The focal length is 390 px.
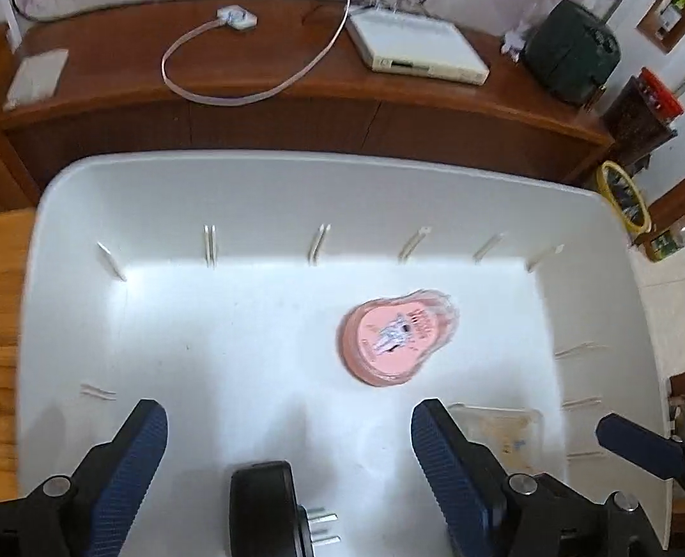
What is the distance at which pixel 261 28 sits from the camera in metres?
0.743

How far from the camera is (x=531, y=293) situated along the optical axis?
26.7 cm

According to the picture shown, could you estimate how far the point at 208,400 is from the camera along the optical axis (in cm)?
18.3

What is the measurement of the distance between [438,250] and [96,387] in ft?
0.682

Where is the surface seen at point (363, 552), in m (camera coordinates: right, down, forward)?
(0.017, 0.143, 0.172)

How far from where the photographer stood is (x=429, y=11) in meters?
0.944

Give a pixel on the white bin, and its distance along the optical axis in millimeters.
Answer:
(48,232), 114 millimeters

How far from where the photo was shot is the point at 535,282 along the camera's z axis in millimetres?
270

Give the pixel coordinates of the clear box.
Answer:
[502, 433]

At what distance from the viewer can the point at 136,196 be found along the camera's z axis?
149 mm

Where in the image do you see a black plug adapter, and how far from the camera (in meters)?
(266,519), 0.148 meters

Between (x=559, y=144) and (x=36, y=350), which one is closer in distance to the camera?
(x=36, y=350)

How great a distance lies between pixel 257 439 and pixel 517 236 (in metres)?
0.199

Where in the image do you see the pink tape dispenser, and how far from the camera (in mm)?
(396, 336), 206 mm

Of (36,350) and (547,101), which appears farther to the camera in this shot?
(547,101)

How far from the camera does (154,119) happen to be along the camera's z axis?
26.67 inches

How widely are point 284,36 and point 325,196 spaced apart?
76.5cm

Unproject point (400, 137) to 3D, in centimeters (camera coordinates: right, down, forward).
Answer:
(15.0, -34.7, 92.4)

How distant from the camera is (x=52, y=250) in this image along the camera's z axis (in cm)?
11.8

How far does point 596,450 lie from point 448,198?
0.193 m

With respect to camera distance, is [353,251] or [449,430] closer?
[449,430]
